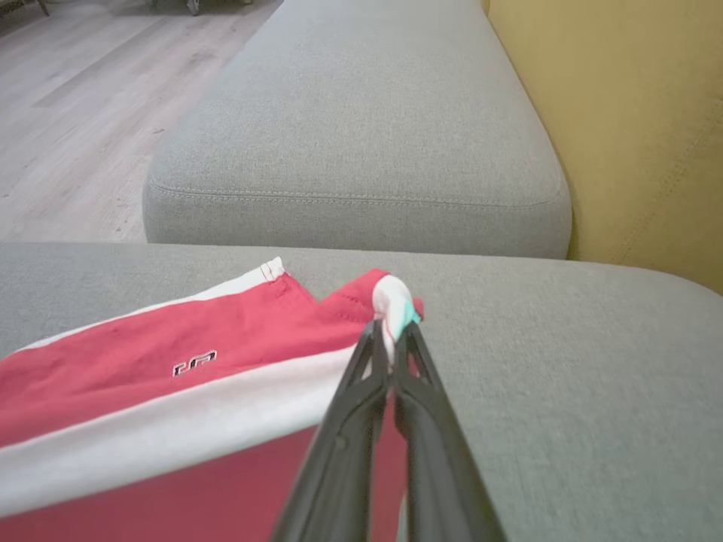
Looking at this photo, what's the depth of the pale wooden floor @ x=16, y=135? A rough figure will do.

50 in

Depth to the spot at x=503, y=228, please. A rough figure will do.

17 in

Is the camera closer to the spot at x=481, y=152 than to the spot at x=66, y=43? Yes or no?

Yes

Work out how far the spot at x=383, y=88 is from the camera's viewpoint. A rough figure will do.

22 in

